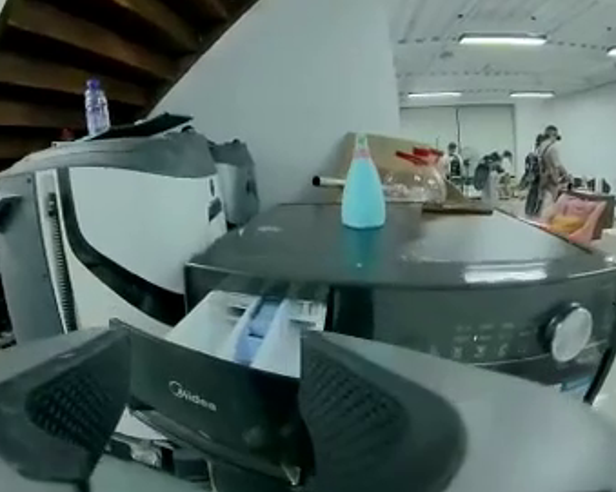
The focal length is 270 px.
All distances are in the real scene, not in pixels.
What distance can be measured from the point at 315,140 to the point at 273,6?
37.76 inches

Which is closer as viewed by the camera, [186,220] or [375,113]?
[186,220]

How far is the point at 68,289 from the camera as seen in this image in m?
0.50

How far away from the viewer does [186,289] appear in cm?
37.0

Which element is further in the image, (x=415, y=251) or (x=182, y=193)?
(x=182, y=193)

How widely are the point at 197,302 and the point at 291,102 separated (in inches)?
63.35

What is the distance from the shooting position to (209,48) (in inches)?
57.38

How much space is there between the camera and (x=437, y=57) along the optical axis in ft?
12.45

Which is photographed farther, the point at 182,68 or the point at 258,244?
the point at 182,68

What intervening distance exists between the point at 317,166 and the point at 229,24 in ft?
3.74

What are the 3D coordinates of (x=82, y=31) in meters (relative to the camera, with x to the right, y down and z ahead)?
(-0.988, -0.991, 0.725)

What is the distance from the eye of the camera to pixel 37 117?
0.88 meters

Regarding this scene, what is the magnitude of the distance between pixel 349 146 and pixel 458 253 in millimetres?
1387

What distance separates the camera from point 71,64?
2.860 feet

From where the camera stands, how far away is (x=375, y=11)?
1.47m

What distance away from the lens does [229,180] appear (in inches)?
49.21

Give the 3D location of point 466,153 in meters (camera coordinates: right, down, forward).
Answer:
(3.256, -1.699, 5.292)

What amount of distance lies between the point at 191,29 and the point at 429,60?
13.775 ft

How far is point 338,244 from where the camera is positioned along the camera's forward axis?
17.62 inches

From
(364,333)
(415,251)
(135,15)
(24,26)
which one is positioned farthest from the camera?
(135,15)

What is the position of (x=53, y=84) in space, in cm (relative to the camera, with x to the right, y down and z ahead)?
(-121.9, -78.3, 80.3)

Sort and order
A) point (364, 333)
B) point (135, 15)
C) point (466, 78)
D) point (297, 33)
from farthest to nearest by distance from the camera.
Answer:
point (466, 78), point (297, 33), point (135, 15), point (364, 333)

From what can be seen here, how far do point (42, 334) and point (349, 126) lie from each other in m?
1.86
